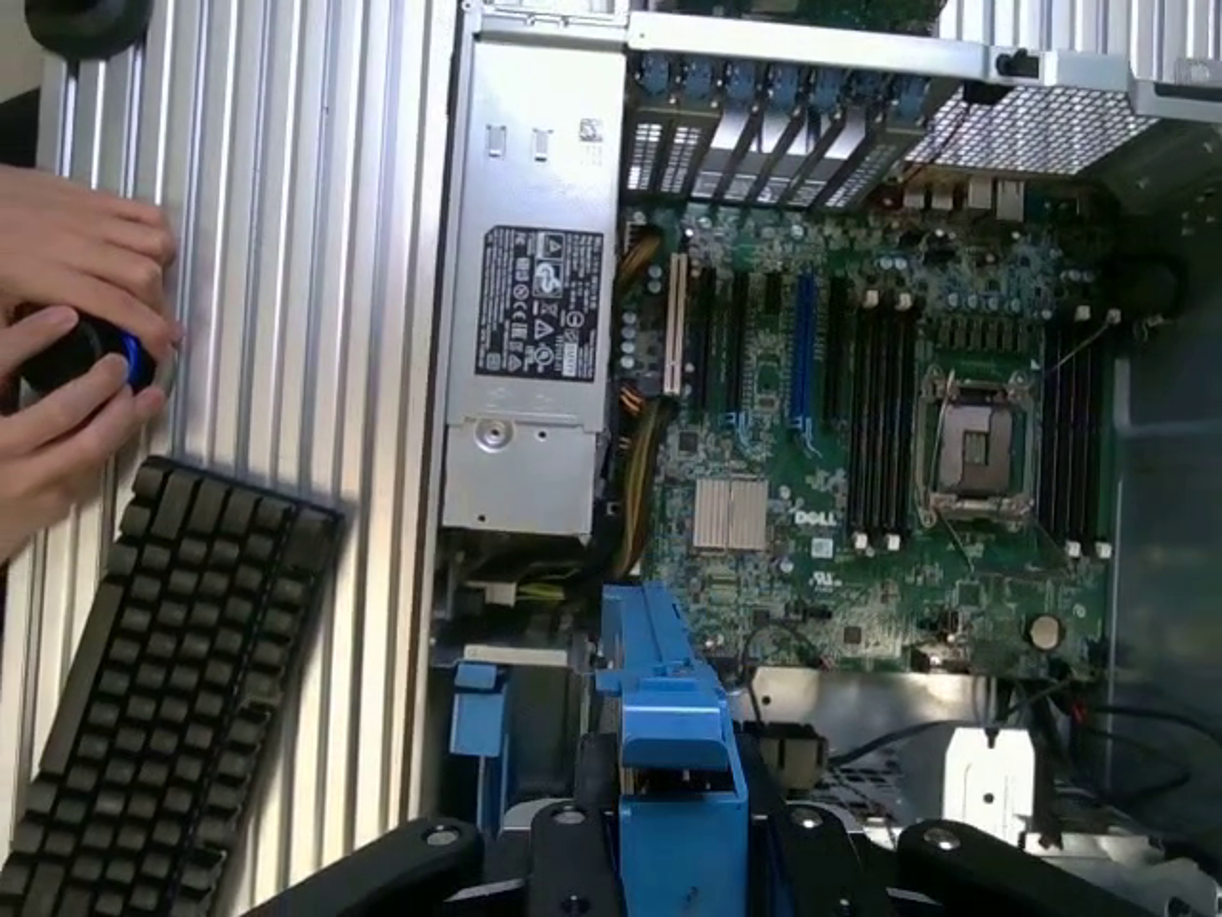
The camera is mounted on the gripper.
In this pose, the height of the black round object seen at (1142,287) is fifty-seven millimetres.
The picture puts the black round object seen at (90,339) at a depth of four hundred thirty millimetres.
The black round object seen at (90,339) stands forty-eight millimetres high.
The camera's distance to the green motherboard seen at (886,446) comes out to four hundred seventy-two millimetres.
